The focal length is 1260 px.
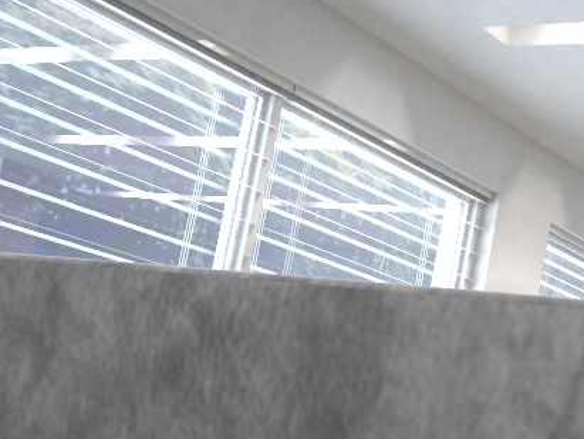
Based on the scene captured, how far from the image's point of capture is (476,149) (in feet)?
21.3

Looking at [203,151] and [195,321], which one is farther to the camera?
[203,151]

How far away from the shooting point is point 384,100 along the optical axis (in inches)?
229

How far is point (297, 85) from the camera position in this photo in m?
5.38

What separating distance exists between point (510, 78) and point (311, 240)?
1242 millimetres

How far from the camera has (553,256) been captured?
7569mm

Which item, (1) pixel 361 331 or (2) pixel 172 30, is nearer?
(1) pixel 361 331

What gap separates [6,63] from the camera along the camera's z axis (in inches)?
171

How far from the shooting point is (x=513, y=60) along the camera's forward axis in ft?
18.6

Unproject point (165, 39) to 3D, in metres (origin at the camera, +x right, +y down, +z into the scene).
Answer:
(-0.48, -0.69, 4.86)

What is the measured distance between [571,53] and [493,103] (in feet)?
3.31

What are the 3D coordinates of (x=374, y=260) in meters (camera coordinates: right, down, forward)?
(0.40, 0.20, 6.10)

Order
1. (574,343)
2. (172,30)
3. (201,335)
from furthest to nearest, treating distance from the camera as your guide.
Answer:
(172,30), (201,335), (574,343)

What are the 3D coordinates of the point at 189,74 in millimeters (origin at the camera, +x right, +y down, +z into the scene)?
(-405, -577, 5045)

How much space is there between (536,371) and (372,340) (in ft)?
0.19

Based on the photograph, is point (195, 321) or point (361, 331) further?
point (195, 321)

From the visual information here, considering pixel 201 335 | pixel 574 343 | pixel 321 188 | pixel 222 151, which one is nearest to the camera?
pixel 574 343

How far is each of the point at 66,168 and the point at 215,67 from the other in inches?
33.4

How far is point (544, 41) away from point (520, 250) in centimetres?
179

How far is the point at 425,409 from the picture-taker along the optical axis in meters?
0.35

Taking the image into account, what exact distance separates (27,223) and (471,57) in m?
2.31

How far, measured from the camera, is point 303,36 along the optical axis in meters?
5.33

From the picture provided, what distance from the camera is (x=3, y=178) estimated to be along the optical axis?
4365 millimetres
